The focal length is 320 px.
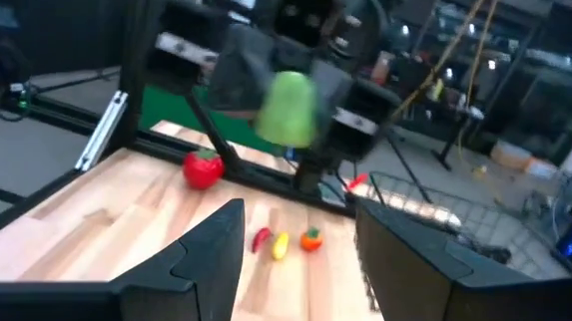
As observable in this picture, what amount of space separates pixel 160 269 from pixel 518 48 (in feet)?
17.920

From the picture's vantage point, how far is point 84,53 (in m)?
3.110

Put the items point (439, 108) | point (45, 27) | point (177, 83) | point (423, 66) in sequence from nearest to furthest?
1. point (177, 83)
2. point (45, 27)
3. point (423, 66)
4. point (439, 108)

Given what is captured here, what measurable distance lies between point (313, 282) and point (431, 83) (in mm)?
4246

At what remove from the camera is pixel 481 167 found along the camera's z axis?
4625 mm

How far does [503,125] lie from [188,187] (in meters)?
5.283

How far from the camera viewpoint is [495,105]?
458.6cm

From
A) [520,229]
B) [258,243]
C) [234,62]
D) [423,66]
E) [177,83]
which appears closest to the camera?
[234,62]

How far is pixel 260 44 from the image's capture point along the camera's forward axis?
0.203 m

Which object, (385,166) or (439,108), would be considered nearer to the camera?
(385,166)

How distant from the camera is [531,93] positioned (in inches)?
175.64

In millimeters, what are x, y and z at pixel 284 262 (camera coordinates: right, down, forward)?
(-3, 147, 464)

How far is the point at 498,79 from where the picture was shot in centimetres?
446.1

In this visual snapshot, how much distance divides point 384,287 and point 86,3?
3.653m

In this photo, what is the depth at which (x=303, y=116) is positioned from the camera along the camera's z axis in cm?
15.3

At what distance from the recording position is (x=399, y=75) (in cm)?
399.8

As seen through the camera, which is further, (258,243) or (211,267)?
(258,243)

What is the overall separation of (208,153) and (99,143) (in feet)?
0.576

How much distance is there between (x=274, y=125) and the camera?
155mm

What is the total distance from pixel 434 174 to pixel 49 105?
3.809 meters

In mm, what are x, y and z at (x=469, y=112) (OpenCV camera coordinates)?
(2402, -633, 4275)

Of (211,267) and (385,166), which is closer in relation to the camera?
(211,267)

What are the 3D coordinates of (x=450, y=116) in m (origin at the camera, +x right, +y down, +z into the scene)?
(2.293, -0.619, 4.552)
